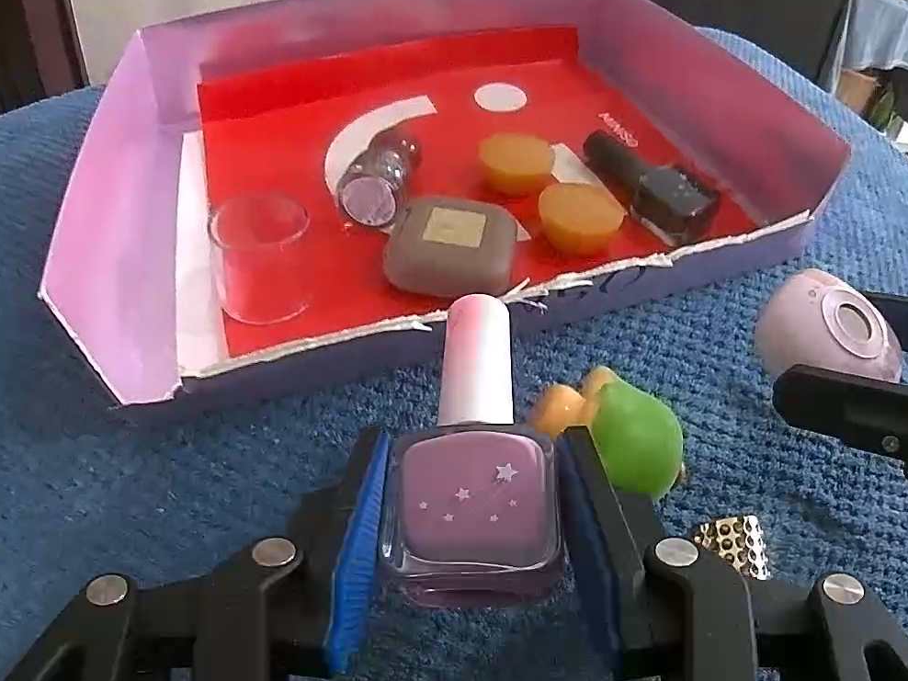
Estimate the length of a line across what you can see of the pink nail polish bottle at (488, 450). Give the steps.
Physical size ≈ 3.2 cm
Edges: (394, 459), (551, 444)
Apparent size = √((551 − 394)² + (459 − 444)²) = 158 px
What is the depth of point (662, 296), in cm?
22.8
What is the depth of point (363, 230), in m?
0.25
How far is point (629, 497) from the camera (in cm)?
9.1
